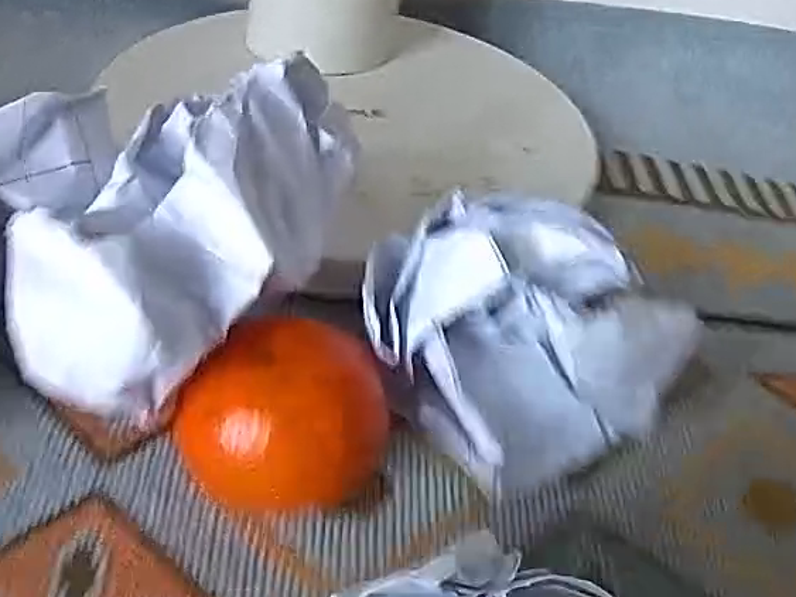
In reality, the orange at (286, 422) is 3.9 cm wide.
The z-distance from the camera to the orange at (286, 422) is 15.2 cm.
